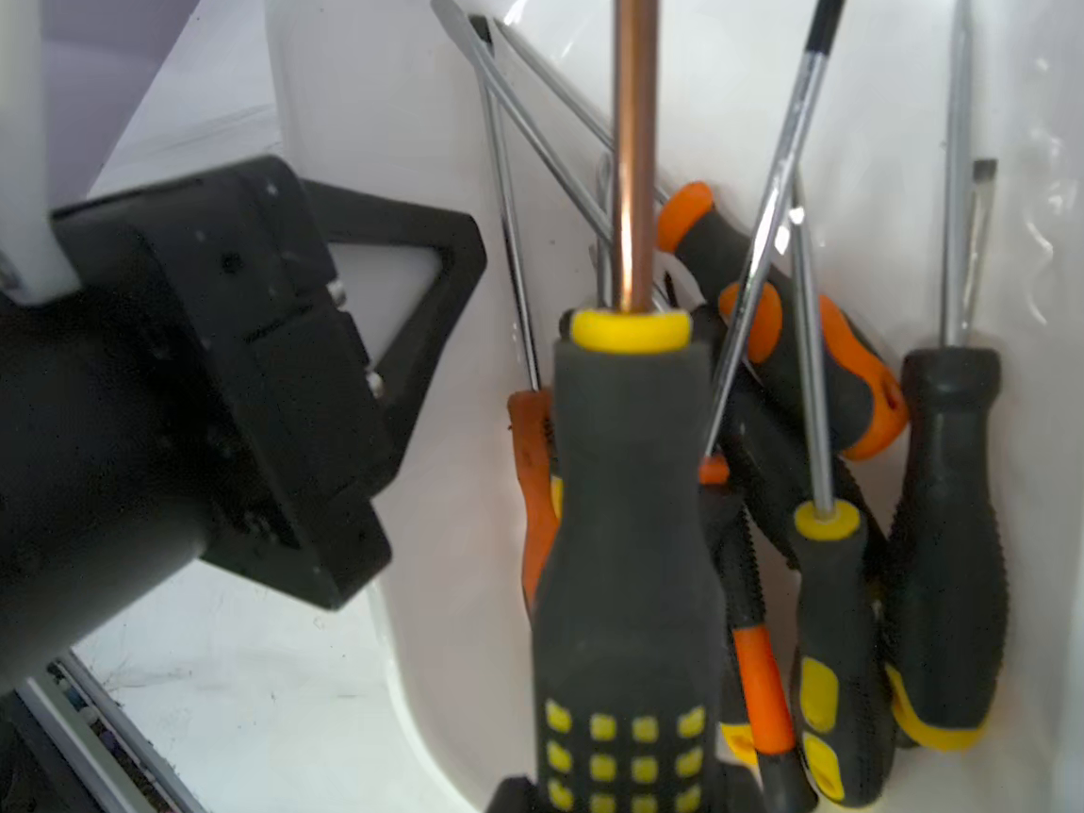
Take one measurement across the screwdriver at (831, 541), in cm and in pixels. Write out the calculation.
Physical size ≈ 13.2 cm
Edges: (808, 232), (852, 808)
Size in pixels = √((852 − 808)² + (808 − 232)²) = 578 px
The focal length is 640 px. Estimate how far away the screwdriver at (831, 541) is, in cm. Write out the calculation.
Depth = focal length × physical size ÷ size in pixels = 640 × 13.2 ÷ 578 = 14.6 cm
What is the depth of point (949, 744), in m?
0.143
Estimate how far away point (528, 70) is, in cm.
19.1
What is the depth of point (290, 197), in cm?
11.1
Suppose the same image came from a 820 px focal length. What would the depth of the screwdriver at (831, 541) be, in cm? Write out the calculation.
Depth = focal length × physical size ÷ size in pixels = 820 × 13.2 ÷ 578 = 18.7 cm
